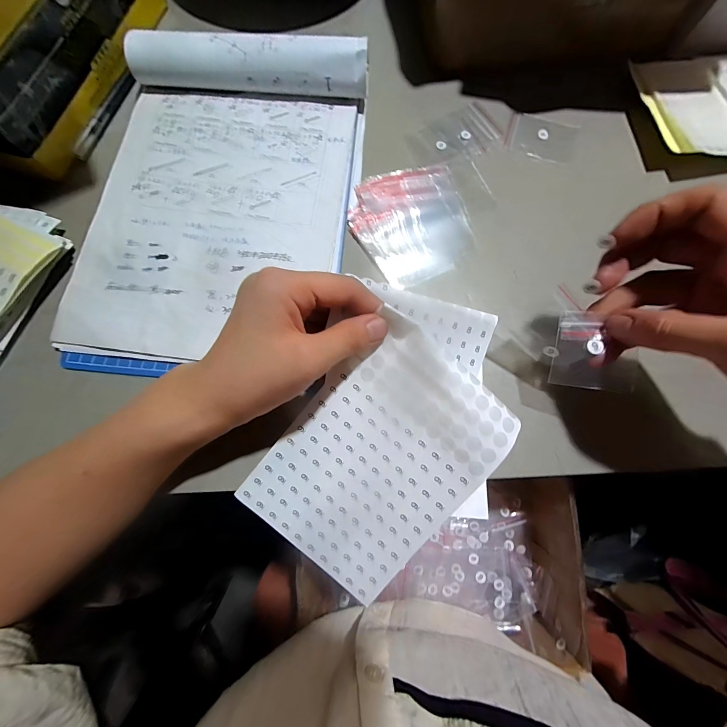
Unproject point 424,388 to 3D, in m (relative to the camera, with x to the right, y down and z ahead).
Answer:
(0.041, 0.017, 0.214)

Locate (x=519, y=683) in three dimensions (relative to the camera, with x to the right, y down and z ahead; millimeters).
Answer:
(96, 197, 196)

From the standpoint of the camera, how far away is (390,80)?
327 mm

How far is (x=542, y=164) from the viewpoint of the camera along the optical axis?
308mm

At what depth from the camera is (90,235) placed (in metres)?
0.272

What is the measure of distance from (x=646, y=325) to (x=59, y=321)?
0.413m

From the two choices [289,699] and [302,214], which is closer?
[289,699]

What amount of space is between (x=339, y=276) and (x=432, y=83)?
11.26 inches

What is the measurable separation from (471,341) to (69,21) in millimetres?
421

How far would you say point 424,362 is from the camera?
21.3cm

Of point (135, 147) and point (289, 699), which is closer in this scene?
point (289, 699)

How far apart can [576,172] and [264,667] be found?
48.3 cm

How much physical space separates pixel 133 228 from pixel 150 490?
218 mm

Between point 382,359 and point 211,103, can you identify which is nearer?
point 382,359

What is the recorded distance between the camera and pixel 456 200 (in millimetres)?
291

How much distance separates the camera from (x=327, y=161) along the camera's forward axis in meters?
0.290

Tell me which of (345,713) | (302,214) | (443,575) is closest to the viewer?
(345,713)

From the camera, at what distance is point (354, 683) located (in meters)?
0.207

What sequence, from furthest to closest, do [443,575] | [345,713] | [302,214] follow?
[443,575], [302,214], [345,713]

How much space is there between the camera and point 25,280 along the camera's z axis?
24.5cm

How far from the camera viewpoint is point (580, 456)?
241mm

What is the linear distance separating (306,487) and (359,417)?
0.211 feet

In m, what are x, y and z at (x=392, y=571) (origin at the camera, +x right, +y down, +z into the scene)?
(0.020, 0.148, 0.226)
